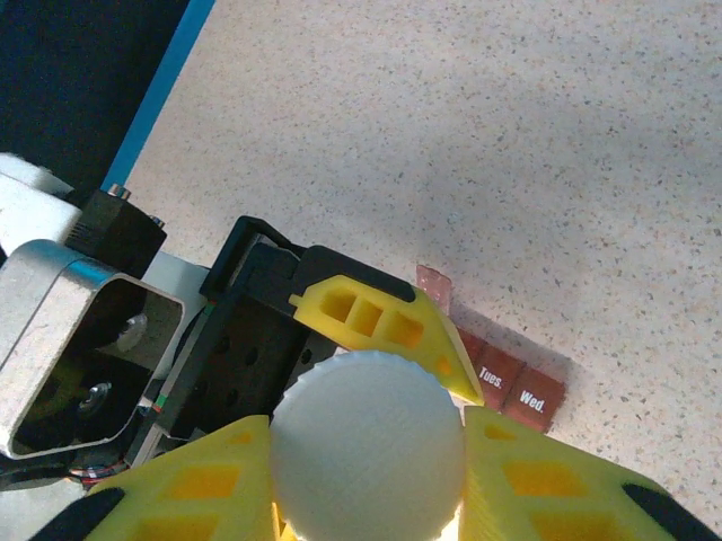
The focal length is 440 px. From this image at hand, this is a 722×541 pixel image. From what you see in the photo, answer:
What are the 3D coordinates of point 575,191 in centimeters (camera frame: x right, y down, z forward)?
(14.8, -5.8, 30.5)

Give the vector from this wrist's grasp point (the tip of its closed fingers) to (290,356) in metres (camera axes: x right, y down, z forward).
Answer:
(-0.031, -0.001, 0.090)

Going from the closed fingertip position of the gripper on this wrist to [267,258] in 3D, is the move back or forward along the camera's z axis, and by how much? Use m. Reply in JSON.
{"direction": "forward", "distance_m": 0.060}

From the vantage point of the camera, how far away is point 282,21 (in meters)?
0.500

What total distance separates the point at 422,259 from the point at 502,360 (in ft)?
0.342

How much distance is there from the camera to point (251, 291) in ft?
0.493

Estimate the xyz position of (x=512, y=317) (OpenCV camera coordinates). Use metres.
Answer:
(0.106, 0.030, 0.310)

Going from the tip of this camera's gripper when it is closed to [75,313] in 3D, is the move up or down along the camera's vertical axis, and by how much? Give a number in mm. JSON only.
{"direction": "up", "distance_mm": 27}

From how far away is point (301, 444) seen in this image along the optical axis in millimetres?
79

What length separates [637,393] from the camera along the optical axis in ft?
0.867

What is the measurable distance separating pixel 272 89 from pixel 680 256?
0.415 meters

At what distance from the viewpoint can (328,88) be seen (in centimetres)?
44.2

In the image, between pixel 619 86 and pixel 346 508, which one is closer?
pixel 346 508

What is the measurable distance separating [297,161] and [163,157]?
0.760 feet

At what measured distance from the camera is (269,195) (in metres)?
0.456

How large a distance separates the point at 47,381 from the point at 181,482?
48mm

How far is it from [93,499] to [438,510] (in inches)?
2.08

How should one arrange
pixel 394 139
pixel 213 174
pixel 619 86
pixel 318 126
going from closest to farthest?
pixel 619 86, pixel 394 139, pixel 318 126, pixel 213 174

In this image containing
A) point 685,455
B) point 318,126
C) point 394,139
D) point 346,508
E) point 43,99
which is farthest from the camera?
point 43,99

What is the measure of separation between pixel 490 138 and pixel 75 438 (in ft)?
1.077

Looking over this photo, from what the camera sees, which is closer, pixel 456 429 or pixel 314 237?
pixel 456 429

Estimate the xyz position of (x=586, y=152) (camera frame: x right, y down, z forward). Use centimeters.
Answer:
(15.6, -8.6, 30.6)

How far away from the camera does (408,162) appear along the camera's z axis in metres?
0.378

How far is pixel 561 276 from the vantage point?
0.981ft

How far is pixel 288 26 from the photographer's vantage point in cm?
49.3

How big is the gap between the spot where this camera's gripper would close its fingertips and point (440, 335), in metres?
0.051

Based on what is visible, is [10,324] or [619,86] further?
[619,86]
